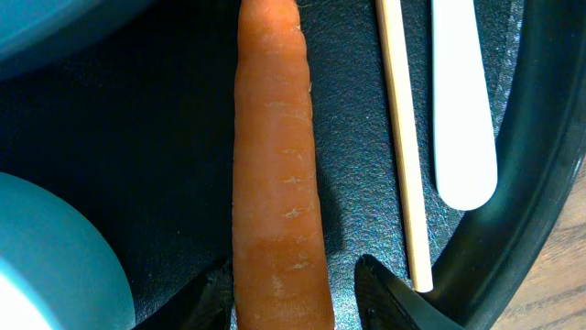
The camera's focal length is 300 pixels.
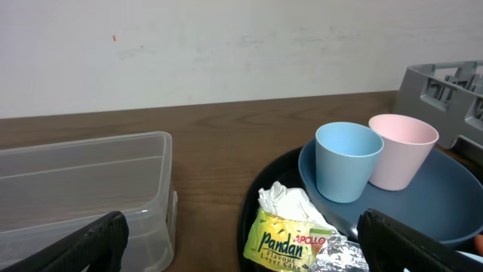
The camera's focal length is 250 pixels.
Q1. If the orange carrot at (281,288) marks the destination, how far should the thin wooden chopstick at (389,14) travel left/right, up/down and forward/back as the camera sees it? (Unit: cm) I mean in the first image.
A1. Left 3.3 cm, then down 7.9 cm, then back 2.1 cm.

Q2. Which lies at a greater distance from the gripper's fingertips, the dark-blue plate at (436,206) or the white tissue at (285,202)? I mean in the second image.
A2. The dark-blue plate.

